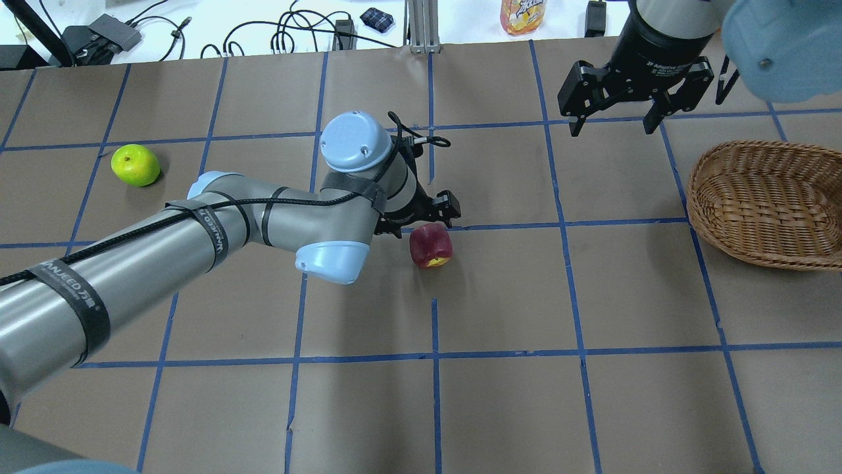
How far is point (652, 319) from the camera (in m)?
0.792
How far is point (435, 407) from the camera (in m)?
0.750
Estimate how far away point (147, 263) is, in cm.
39.1
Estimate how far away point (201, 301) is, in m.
0.849
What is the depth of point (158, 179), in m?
0.956
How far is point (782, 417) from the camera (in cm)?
72.2
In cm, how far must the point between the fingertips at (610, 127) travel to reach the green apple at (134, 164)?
86.8
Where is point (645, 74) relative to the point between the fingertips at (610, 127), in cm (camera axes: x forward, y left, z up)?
-13.2, 2.0, 1.9
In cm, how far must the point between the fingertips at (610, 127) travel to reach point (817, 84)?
29.7
